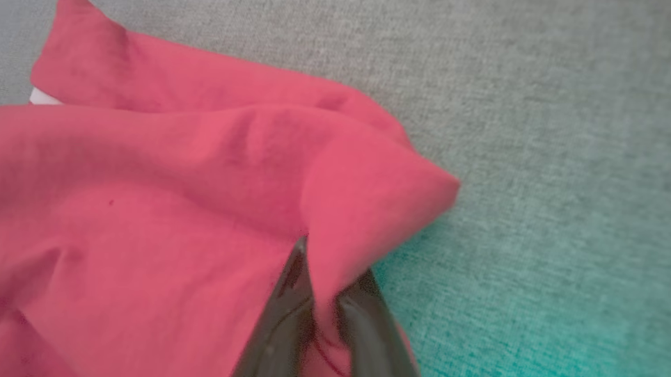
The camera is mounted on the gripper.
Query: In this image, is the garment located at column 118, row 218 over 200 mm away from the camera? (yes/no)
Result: no
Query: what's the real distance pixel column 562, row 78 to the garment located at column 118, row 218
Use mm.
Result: 135 mm
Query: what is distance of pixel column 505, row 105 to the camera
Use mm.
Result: 93 mm
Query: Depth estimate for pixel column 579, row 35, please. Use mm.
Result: 91 mm
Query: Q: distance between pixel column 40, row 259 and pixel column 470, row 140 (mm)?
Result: 143 mm
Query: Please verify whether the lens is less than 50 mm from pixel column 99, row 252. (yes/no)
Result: no
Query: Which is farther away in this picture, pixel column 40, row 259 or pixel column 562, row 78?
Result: pixel column 40, row 259
